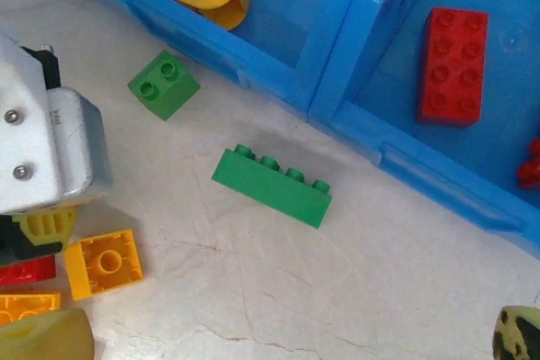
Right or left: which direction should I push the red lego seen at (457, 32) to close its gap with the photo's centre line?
left
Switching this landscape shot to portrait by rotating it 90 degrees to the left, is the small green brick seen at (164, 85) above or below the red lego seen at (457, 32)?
below
